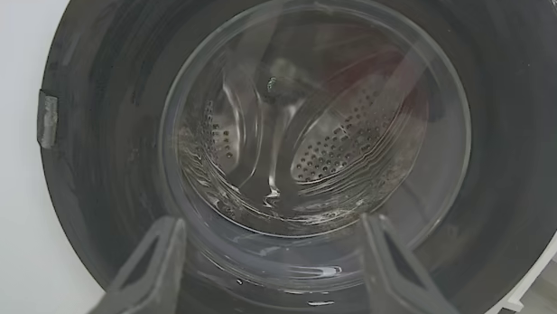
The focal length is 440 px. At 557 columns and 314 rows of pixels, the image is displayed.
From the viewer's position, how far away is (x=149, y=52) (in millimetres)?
387

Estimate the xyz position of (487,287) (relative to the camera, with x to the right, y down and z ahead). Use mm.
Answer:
(221, 137, 454)

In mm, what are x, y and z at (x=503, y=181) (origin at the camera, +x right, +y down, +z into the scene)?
(217, 23, 423)

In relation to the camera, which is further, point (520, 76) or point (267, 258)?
point (267, 258)

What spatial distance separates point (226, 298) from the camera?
0.475m

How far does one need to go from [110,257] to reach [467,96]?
1.230ft

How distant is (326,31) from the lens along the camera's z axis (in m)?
0.424

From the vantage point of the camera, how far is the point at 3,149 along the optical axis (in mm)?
426

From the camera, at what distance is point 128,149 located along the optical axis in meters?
0.420

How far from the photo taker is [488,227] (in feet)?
1.441

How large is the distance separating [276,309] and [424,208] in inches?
7.83

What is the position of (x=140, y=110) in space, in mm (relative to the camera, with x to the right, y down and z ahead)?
(-126, -42, 413)

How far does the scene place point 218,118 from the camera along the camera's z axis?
471mm

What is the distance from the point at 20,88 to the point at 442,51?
0.376 meters

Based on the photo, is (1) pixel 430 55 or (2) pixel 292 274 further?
(2) pixel 292 274

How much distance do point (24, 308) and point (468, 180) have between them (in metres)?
0.512

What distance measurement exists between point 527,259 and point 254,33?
352mm

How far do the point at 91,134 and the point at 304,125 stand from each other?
21.5 centimetres

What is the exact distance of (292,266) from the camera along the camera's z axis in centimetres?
51.1

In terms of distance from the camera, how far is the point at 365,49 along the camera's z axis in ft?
1.420

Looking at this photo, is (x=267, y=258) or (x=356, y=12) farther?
(x=267, y=258)
